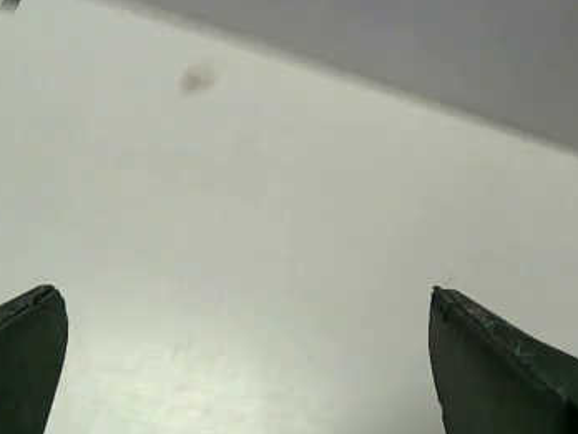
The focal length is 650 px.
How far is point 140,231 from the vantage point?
47.1cm

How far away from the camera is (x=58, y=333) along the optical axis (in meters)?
0.14

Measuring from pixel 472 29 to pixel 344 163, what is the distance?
0.15 metres

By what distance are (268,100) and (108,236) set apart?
181 millimetres

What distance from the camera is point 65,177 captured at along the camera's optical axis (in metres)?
0.47

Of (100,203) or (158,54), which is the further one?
(158,54)

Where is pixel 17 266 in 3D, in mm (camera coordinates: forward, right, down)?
(434, -184, 34)

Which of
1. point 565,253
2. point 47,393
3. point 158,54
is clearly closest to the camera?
point 47,393

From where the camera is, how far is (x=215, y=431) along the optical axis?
1.411ft

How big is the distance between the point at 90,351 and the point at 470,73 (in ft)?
1.25

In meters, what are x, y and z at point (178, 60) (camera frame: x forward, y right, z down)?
(0.539, -0.092, -0.129)

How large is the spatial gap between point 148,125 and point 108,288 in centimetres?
13.6

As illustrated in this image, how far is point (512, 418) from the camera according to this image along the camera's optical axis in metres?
0.10

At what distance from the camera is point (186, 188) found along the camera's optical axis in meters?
0.50

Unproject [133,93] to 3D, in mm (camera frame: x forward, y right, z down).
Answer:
(514, -123, -97)

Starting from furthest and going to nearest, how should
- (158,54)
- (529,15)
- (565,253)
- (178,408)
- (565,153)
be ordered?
(565,153)
(565,253)
(158,54)
(529,15)
(178,408)

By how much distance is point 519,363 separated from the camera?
0.320 feet

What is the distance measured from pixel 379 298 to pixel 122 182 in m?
0.21

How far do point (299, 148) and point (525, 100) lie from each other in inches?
8.29

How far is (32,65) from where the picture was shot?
0.50 m

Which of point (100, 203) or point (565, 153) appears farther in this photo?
point (565, 153)

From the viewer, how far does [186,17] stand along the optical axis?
55.3 centimetres

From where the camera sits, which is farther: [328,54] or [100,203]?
[328,54]
